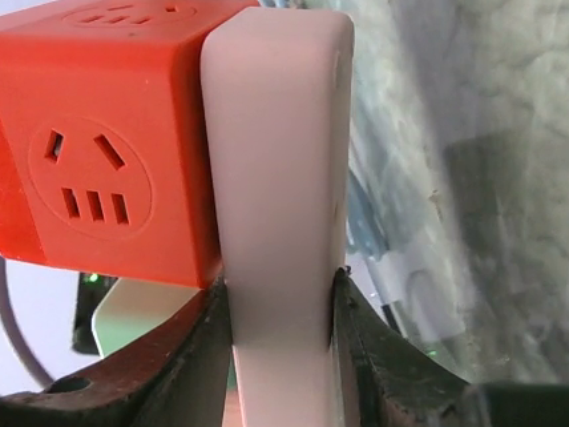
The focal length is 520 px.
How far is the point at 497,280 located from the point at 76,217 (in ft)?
0.331

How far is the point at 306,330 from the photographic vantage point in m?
0.131

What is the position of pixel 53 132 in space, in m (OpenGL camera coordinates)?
(-0.048, 0.017, -0.109)

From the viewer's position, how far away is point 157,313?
0.155m

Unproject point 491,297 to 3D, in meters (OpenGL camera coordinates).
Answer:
(0.056, -0.023, -0.139)

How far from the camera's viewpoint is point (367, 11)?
17.0cm

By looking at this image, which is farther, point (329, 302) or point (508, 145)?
point (329, 302)

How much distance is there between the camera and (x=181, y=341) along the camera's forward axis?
3.72 inches

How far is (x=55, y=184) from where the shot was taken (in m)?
0.116

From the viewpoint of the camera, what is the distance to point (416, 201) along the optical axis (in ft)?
0.659

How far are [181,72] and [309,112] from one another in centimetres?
2.5

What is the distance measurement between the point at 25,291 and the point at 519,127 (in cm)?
77.5

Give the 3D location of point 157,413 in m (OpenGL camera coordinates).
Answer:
(-0.017, -0.027, -0.070)

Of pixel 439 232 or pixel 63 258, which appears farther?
pixel 439 232

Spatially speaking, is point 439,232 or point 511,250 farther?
point 439,232

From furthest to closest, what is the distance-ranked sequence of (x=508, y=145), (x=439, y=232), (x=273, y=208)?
(x=439, y=232)
(x=273, y=208)
(x=508, y=145)

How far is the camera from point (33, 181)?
11.7cm

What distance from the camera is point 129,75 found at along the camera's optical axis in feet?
0.315

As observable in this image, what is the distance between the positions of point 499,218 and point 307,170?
0.042 meters

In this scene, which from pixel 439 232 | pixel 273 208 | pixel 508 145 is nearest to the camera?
pixel 508 145

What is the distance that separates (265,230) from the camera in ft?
0.380

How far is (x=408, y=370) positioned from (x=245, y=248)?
0.052 meters

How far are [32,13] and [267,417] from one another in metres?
0.125
